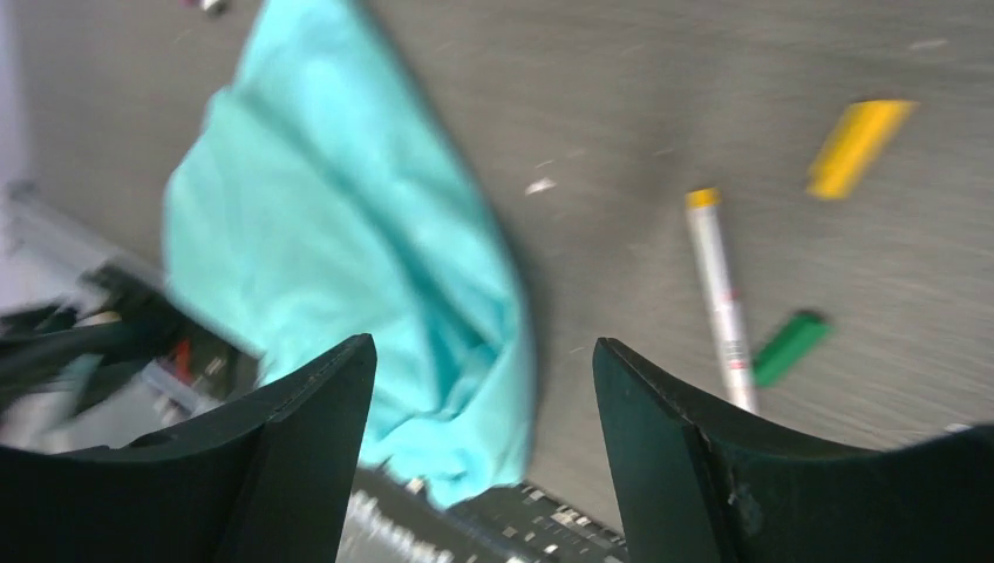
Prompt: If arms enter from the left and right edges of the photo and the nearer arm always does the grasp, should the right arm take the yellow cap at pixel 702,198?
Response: yes

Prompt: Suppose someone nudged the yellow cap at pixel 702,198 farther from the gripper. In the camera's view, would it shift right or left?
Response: right

